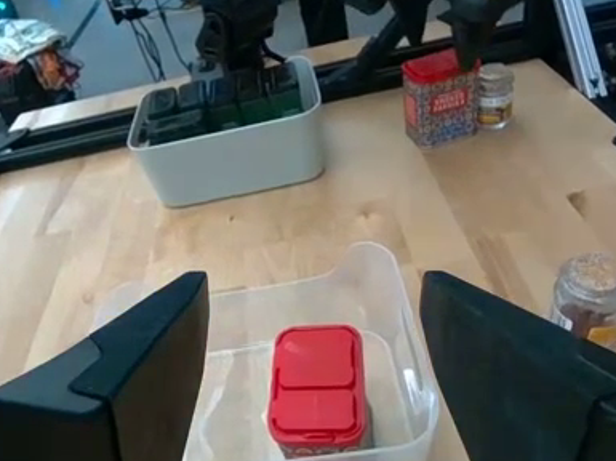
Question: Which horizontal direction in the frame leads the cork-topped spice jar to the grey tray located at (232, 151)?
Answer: left

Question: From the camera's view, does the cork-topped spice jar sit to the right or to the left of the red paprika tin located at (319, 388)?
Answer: right

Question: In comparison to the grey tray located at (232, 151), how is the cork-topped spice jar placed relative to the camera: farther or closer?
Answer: closer

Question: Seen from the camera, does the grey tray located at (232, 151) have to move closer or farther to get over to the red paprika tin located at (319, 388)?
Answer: closer

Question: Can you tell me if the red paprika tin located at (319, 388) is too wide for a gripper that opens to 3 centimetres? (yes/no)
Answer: Yes.

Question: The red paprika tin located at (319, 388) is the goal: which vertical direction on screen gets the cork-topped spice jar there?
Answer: down

